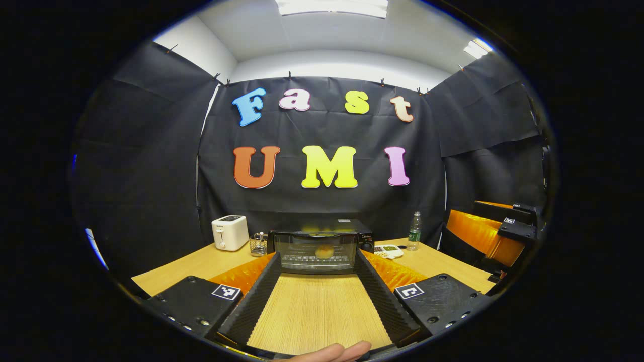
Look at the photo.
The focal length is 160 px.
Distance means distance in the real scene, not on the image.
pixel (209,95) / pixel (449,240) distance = 211.6 cm
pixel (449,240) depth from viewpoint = 75.5 cm
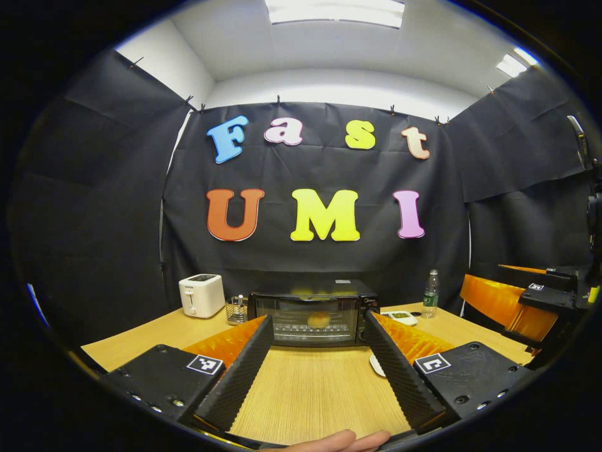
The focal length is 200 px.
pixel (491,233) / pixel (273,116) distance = 150.6 cm
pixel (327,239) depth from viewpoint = 94.4 cm
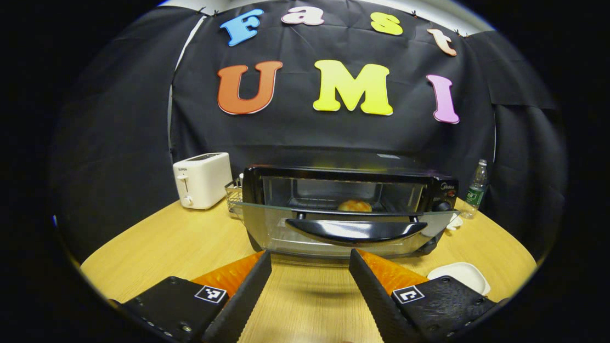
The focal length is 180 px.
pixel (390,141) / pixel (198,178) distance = 69.5 cm
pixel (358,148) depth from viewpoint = 66.9 cm
